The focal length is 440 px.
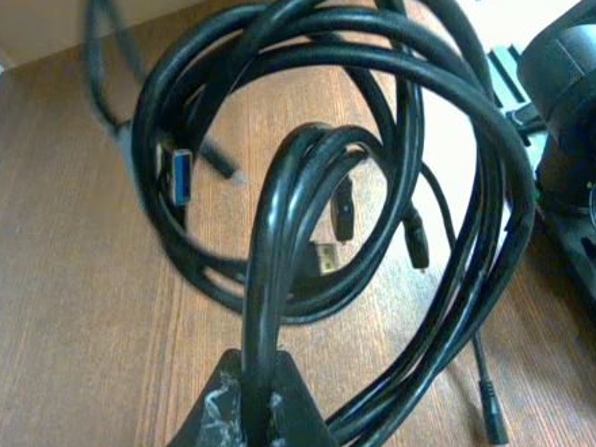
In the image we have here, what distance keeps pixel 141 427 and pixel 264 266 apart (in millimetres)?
340

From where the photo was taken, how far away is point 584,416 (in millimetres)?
299

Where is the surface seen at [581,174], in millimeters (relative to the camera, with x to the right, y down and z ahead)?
(193, -34, 313)

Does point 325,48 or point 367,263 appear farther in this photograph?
point 367,263

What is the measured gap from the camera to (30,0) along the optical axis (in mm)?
721

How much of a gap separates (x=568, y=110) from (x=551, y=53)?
0.039m

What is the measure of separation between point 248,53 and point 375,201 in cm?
34.0

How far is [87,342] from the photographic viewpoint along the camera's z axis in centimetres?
41.8

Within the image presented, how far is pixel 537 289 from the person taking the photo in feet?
1.154

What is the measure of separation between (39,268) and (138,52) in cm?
40.3

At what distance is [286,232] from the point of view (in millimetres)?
89

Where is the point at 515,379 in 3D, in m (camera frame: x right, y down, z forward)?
(0.151, 0.109, 0.319)

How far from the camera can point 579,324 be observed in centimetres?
33.1

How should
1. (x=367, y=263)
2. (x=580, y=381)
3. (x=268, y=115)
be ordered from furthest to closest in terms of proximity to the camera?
(x=268, y=115), (x=580, y=381), (x=367, y=263)

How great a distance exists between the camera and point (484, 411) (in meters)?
0.306

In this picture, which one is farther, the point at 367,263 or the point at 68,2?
the point at 68,2

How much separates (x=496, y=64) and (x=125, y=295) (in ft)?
1.494

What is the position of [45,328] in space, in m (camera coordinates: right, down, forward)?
(-0.264, 0.110, 0.440)

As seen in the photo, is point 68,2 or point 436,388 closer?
point 436,388

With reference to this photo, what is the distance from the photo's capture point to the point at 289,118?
1.736 feet

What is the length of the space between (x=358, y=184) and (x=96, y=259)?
29.7 centimetres

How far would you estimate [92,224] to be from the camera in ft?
1.667

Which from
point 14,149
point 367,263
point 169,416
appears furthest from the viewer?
point 14,149
